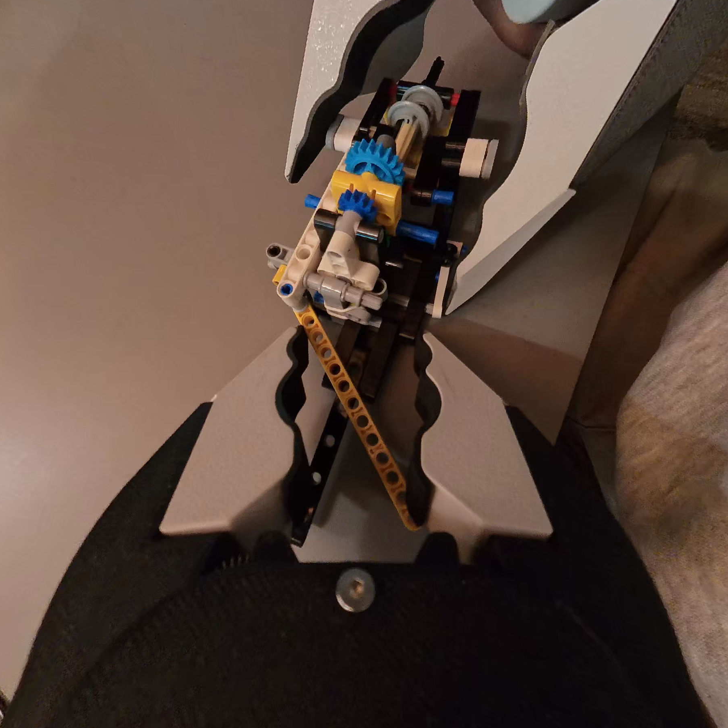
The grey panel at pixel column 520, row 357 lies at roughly 0.149 metres from the camera.
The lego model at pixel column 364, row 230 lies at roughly 0.111 metres from the camera.
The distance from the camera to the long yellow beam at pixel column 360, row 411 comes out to 0.128 metres.
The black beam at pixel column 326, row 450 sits 0.139 metres from the camera.
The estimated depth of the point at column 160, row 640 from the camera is 0.044 metres.
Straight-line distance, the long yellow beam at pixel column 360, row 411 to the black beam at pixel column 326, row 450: 0.026 metres.
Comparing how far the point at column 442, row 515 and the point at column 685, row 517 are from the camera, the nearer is the point at column 442, row 515.
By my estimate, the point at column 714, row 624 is 0.089 metres from the camera.
